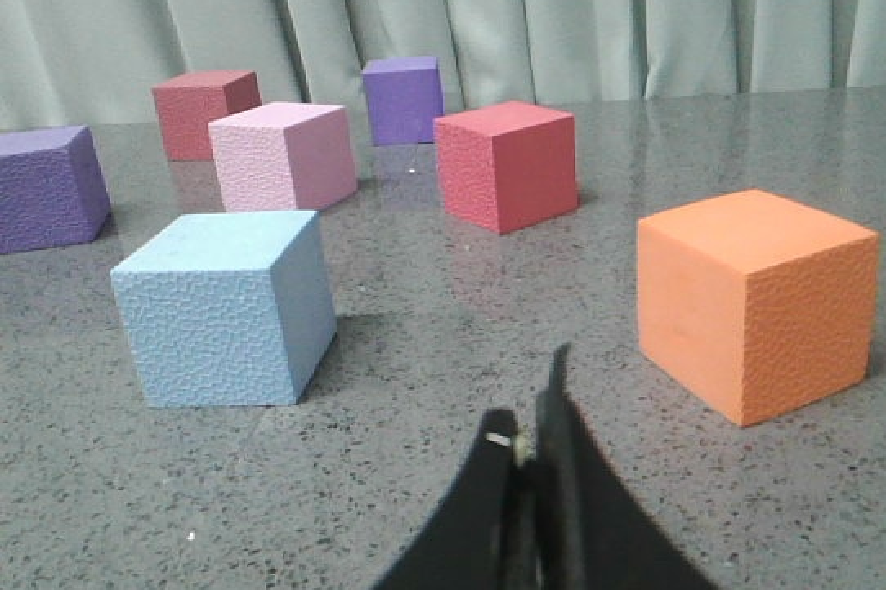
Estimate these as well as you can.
How far does the hand need to go straight ahead to be even with the orange cube (centimeters)? Round it.
14 cm
Estimate how far the orange cube sits to the left or right of the gripper tips. (Unit: centimeters) Round it.
7 cm right
